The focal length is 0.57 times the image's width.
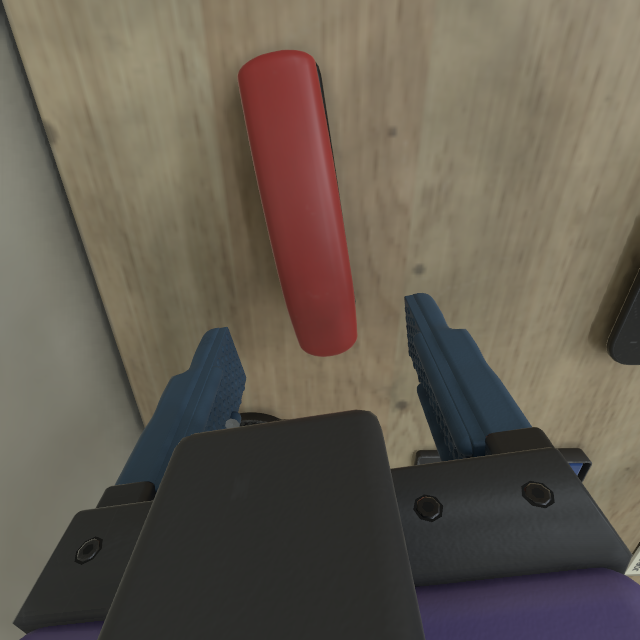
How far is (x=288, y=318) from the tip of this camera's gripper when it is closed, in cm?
10.1

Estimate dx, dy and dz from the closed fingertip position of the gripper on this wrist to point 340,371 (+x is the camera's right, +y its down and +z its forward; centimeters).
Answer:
(1.5, 3.0, 12.2)

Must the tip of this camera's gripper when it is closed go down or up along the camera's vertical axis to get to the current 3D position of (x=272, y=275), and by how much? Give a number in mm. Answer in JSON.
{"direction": "up", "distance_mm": 37}

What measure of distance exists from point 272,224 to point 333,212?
1.11 inches

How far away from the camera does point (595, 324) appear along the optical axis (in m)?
0.262

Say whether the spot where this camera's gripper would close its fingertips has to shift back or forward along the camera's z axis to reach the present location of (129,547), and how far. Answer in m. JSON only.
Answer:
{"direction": "back", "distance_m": 0.091}

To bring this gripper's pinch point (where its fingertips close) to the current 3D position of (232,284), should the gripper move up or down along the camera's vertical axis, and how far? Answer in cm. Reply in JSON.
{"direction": "up", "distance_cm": 3.1}

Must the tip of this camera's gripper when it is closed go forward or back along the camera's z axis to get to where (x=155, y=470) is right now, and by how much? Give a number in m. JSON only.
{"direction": "back", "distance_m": 0.065}

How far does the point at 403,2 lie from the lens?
17.3 centimetres

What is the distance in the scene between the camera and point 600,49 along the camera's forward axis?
0.600ft

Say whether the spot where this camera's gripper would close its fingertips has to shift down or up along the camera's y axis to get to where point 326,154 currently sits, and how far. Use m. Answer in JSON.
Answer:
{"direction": "up", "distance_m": 0.079}

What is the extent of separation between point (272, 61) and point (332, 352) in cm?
13.4

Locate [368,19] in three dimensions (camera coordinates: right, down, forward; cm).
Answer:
(2.3, -14.1, 17.6)

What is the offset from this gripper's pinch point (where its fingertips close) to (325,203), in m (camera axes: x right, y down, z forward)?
(0.002, -0.060, 0.007)

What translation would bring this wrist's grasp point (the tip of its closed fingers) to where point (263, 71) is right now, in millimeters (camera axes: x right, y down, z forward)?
(-23, -108, -8)

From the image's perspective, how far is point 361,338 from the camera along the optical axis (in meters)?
0.265

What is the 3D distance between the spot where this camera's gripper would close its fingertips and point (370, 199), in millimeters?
102

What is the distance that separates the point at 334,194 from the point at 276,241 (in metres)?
0.034

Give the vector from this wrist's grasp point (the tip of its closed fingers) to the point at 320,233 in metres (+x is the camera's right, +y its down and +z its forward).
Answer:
(0.000, -0.047, 0.012)

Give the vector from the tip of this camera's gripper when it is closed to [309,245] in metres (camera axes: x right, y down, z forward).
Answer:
(-0.005, -0.042, 0.013)
